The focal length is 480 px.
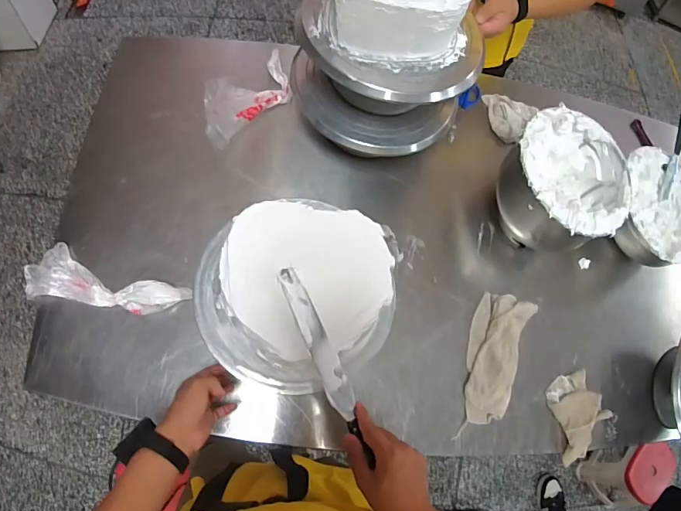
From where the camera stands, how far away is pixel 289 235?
1.939 feet

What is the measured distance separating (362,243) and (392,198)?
304 millimetres

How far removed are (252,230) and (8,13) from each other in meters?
1.768

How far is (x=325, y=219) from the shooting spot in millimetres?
608

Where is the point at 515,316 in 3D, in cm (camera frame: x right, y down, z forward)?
(31.1, 10.9, 79.8)

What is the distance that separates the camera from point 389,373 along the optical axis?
0.778 meters

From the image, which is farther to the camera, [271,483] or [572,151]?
[572,151]

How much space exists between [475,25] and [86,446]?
62.00 inches

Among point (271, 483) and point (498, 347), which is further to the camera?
point (498, 347)

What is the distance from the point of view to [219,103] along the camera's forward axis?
0.808 metres

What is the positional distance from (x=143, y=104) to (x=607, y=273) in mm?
1032

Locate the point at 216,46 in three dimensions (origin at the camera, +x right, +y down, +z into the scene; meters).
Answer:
(-0.250, -0.436, 0.897)

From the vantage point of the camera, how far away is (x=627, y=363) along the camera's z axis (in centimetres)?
82.2

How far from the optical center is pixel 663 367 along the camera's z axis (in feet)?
2.697

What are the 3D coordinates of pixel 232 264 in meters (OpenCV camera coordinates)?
(-0.133, 0.012, 0.578)

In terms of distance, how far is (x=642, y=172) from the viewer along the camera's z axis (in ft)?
2.662

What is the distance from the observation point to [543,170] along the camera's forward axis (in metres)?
0.767

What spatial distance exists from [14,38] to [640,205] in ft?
7.447

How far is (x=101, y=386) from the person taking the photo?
705mm

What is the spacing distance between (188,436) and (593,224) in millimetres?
649
